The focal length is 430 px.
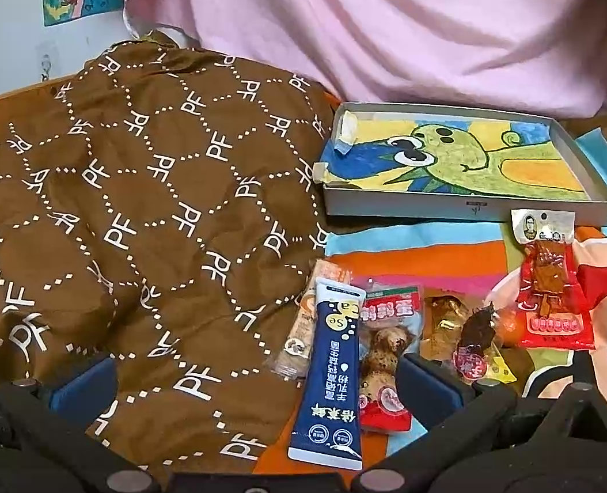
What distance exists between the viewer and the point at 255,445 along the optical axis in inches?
9.38

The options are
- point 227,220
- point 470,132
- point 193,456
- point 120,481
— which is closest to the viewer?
point 120,481

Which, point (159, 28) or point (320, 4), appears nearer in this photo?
point (320, 4)

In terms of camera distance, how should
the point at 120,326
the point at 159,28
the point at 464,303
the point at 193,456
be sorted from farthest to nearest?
the point at 159,28
the point at 464,303
the point at 120,326
the point at 193,456

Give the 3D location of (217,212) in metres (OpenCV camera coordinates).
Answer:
(-0.088, -0.035, 0.436)

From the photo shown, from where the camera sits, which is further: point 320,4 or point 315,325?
point 320,4

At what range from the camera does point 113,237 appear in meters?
0.372

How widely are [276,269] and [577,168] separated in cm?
43.4

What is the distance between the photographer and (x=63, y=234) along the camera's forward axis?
300mm

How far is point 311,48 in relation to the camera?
61.5 cm

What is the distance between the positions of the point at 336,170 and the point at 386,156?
0.297ft

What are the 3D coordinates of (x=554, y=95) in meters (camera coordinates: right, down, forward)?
(0.418, -0.246, 0.592)

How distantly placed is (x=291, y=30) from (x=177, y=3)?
0.705 feet

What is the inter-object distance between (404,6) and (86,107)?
19.56 inches

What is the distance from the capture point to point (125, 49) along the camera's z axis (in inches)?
20.30

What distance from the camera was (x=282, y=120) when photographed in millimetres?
493

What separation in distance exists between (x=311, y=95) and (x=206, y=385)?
0.411m

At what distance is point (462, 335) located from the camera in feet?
1.065

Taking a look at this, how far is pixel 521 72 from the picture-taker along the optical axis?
0.604m

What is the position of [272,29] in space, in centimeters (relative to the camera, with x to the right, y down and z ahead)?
(-4.2, -34.2, 62.0)

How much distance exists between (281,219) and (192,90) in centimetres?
20.7

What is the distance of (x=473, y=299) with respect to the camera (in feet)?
1.226

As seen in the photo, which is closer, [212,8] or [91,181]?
[91,181]
